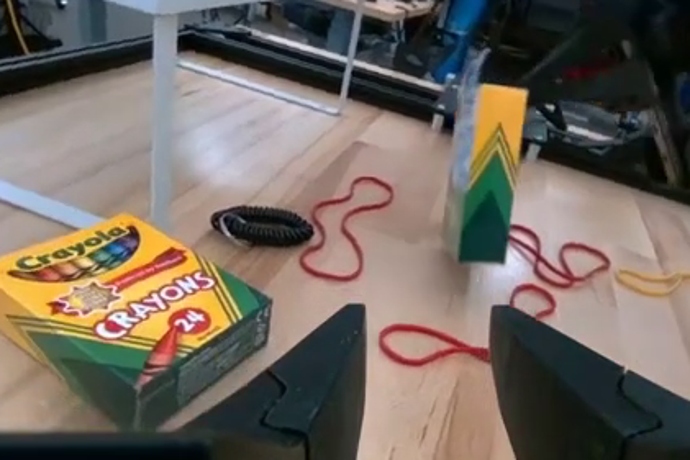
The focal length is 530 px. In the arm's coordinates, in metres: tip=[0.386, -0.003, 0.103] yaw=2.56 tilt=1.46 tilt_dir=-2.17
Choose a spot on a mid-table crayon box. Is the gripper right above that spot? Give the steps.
Mid-table crayon box: at (122, 310)
Going straight down, the gripper lands: below the picture
Error right in the picture ≈ -0.100 m
Error up in the picture ≈ 0.084 m
Picture right, in the arm's axes = (cos(yaw), sin(yaw)) = (cos(2.56), sin(2.56)) = (-0.836, 0.549)
Picture up, in the arm's axes = (-sin(yaw), cos(yaw)) = (-0.549, -0.836)
Move = error right · picture right + error up · picture up = -0.100 · (-0.836, 0.549) + 0.084 · (-0.549, -0.836) = (0.037, -0.125) m
New position = tip + move = (0.386, -0.003) + (0.037, -0.125) = (0.423, -0.128) m
Distance to move = √(0.037² + (-0.125)²) = 0.130 m
Lined up (within 0.02 m)? 0.130 ≥ 0.02, so no
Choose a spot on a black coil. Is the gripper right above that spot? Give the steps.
Black coil: at (264, 226)
Going straight down, the gripper lands: below the picture
Error right in the picture ≈ -0.067 m
Error up in the picture ≈ 0.200 m
Picture right, in the arm's axes = (cos(yaw), sin(yaw)) = (cos(2.56), sin(2.56)) = (-0.836, 0.549)
Picture up, in the arm's axes = (-sin(yaw), cos(yaw)) = (-0.549, -0.836)
Move = error right · picture right + error up · picture up = -0.067 · (-0.836, 0.549) + 0.200 · (-0.549, -0.836) = (-0.054, -0.204) m
New position = tip + move = (0.386, -0.003) + (-0.054, -0.204) = (0.332, -0.207) m
Distance to move = √((-0.054)² + (-0.204)²) = 0.211 m
Lined up (within 0.02 m)? 0.211 ≥ 0.02, so no
